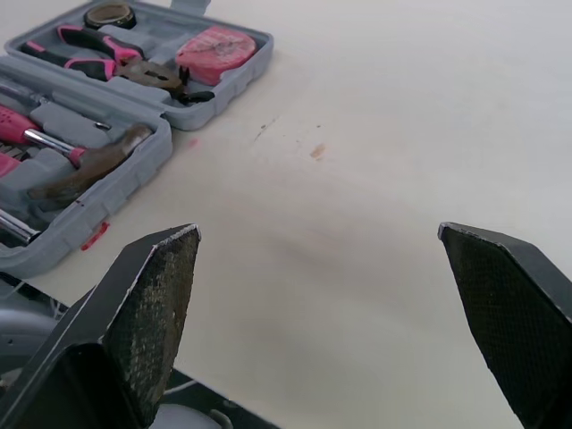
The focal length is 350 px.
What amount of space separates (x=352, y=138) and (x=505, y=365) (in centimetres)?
18.3

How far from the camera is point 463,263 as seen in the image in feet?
0.293

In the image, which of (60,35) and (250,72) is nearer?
(250,72)

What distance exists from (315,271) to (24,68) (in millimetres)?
267

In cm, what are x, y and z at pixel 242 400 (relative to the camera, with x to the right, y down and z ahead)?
(-1.8, 7.6, 14.4)

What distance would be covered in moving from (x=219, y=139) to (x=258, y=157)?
0.032 m

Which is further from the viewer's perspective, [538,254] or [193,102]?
[193,102]

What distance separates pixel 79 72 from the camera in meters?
0.257

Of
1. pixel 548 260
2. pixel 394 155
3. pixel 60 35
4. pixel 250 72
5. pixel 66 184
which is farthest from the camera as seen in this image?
pixel 60 35

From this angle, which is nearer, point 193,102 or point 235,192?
point 235,192

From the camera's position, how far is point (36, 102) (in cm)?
24.6

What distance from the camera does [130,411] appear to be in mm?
60

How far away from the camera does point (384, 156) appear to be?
223 mm

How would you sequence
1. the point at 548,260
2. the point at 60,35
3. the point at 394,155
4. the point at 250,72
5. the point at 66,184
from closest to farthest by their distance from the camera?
the point at 548,260
the point at 66,184
the point at 394,155
the point at 250,72
the point at 60,35

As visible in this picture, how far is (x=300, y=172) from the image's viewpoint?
21.7 cm

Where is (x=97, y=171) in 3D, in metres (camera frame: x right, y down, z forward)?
(-0.108, -0.027, 0.196)

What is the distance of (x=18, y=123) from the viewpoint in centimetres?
22.5

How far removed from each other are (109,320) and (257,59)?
25.3 cm

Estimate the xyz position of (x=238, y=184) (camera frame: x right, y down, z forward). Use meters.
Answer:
(-0.030, -0.020, 0.211)

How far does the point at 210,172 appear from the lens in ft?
0.713

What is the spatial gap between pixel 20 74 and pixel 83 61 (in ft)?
0.150

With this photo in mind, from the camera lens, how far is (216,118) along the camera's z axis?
0.809 ft

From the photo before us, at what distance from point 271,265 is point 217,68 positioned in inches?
6.44
